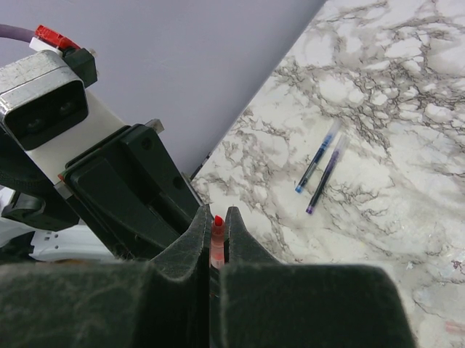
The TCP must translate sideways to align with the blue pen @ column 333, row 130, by 179 mm to the right.
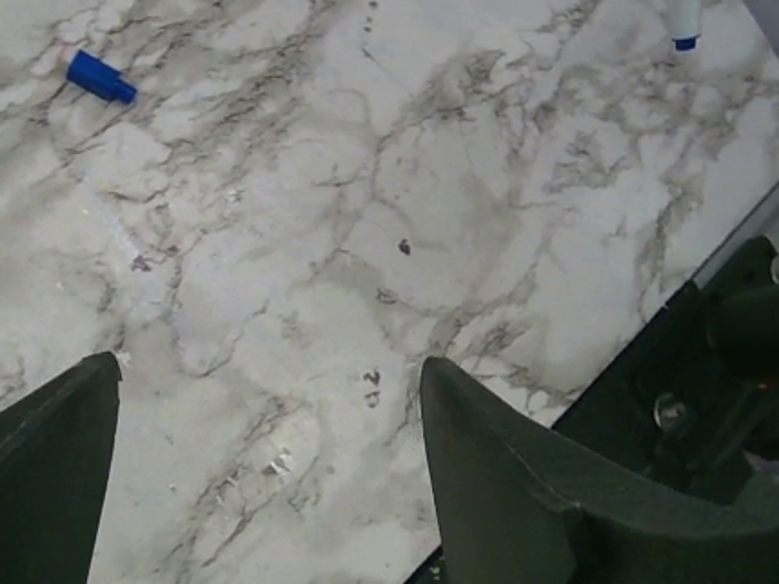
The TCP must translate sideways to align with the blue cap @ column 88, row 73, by 96 mm to the left.
